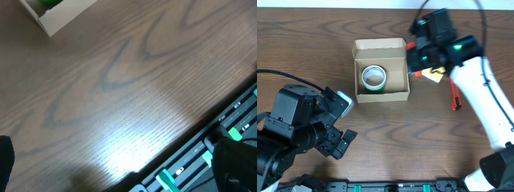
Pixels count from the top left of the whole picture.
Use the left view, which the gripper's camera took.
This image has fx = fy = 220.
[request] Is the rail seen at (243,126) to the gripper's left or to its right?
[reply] Right, no doubt.
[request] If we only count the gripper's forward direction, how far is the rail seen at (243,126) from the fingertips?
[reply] 23.1 centimeters ahead.
